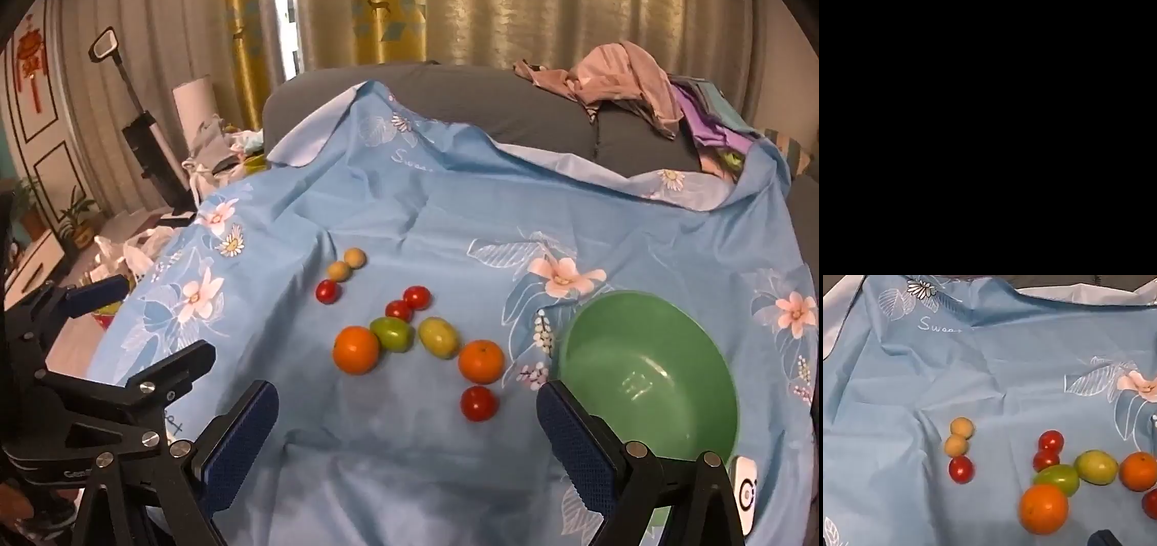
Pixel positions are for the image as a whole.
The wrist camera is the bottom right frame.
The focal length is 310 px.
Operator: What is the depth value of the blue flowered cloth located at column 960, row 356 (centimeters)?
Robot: ~46.3 cm
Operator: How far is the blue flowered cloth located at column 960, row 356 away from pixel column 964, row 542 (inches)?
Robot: ~11.1 in
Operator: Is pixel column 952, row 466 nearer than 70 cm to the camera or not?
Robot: Yep
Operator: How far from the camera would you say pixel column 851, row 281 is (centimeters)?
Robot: ~52.6 cm
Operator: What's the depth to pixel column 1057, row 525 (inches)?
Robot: ~10.0 in
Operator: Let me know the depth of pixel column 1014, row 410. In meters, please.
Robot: ~0.394 m
